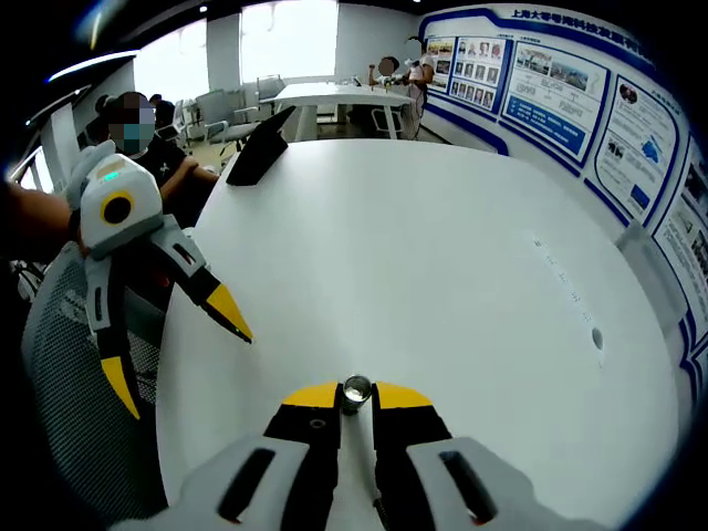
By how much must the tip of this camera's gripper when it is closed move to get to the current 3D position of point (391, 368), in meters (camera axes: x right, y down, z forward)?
(0.026, 0.027, 0.075)

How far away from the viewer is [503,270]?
0.29 metres

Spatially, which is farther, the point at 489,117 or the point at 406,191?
the point at 489,117

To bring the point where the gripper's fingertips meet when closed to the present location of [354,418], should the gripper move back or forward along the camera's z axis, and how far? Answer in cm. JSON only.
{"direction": "forward", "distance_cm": 4.4}

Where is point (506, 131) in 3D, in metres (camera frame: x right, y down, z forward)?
(1.656, -1.587, 1.876)

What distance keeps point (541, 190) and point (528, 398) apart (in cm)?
66.8

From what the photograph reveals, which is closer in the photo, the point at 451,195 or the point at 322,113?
the point at 451,195

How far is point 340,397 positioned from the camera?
90 mm

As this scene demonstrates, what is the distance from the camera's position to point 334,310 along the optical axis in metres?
0.24

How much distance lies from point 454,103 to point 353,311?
3633 mm

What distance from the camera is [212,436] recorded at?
0.14 meters

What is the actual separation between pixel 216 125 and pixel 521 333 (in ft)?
8.02

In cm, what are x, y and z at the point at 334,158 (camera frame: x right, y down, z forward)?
(-5.5, -26.0, 48.8)

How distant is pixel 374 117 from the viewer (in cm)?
188.7

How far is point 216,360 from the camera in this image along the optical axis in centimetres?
18.8

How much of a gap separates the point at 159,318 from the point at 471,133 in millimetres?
3396

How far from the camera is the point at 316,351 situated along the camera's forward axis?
0.21 m

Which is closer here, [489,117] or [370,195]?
[370,195]

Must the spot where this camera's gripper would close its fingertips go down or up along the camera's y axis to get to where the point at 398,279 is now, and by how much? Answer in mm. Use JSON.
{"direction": "up", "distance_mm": 54}

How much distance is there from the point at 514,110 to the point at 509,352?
2.76 meters

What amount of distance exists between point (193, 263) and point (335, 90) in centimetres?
235.5

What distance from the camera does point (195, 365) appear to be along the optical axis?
18.0cm

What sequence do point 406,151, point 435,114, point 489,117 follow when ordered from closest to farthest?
1. point 406,151
2. point 489,117
3. point 435,114

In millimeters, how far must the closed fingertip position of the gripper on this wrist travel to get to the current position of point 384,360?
86

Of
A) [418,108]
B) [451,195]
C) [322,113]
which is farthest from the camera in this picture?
[322,113]

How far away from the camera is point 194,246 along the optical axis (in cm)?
16.0

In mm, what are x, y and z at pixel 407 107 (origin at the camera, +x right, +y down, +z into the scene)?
(478, -1606, 1834)
